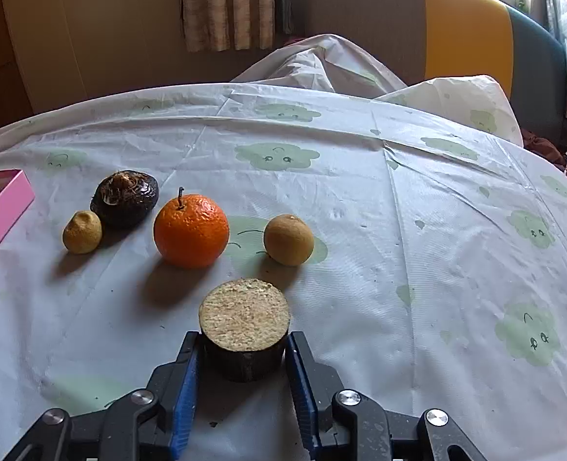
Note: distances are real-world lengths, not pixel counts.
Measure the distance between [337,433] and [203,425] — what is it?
57 millimetres

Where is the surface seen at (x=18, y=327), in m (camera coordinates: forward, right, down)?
(0.111, -0.146, 0.050)

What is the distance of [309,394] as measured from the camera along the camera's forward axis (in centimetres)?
7.8

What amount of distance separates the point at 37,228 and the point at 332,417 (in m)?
0.230

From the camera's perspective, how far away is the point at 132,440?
0.166 feet

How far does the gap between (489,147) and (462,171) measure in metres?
0.121

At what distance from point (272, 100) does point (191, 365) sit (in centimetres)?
31.0

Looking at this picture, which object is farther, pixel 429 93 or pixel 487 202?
pixel 429 93

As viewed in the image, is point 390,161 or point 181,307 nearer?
point 181,307

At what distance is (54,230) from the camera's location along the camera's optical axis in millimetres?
169

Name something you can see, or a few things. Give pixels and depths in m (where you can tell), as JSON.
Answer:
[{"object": "padded bench", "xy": [440, 19]}, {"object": "dark taro", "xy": [124, 198], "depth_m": 0.165}]

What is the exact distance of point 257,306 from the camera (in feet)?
0.364

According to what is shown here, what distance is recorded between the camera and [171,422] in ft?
0.203

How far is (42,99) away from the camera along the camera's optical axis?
114.1 cm

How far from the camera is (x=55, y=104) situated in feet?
3.833

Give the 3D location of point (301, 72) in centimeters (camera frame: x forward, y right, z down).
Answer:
(49.2, 4.0, -28.7)

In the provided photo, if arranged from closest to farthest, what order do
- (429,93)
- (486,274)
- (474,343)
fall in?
(474,343) → (486,274) → (429,93)

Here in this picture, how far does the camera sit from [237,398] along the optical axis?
103 mm
